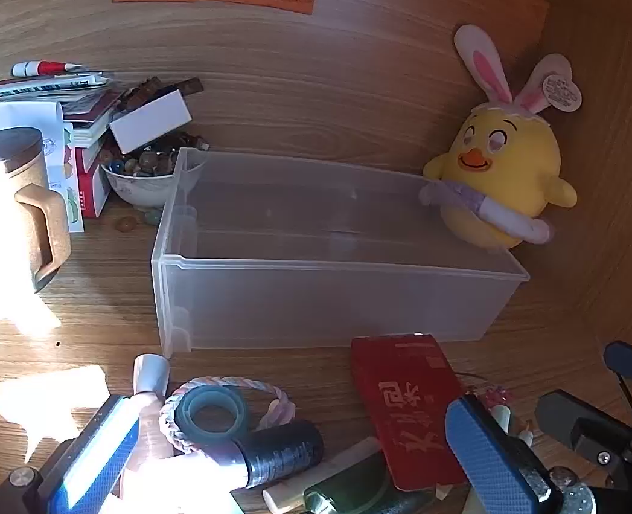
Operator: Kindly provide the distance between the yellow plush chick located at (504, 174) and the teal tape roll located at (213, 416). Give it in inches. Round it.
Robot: A string stretched from the yellow plush chick located at (504, 174) to the teal tape roll located at (213, 416) would measure 14 in.
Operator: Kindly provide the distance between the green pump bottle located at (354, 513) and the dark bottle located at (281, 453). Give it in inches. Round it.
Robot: A string stretched from the green pump bottle located at (354, 513) to the dark bottle located at (281, 453) would measure 2 in.
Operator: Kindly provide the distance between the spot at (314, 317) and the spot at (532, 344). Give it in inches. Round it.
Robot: A string stretched from the spot at (314, 317) to the spot at (532, 344) would measure 9 in.
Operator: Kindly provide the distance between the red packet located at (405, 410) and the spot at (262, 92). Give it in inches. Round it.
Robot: A string stretched from the red packet located at (405, 410) to the spot at (262, 92) would measure 14 in.
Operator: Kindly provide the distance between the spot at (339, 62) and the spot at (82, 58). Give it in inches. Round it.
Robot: A string stretched from the spot at (339, 62) to the spot at (82, 58) would measure 11 in.
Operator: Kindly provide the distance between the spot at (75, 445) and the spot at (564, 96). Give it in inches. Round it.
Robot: A string stretched from the spot at (75, 445) to the spot at (564, 96) would measure 21 in.
